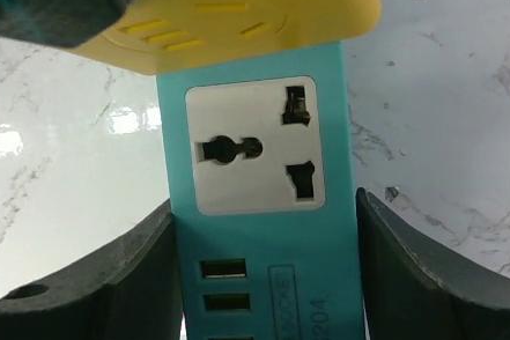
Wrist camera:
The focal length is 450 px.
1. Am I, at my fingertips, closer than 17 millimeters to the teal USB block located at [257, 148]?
No.
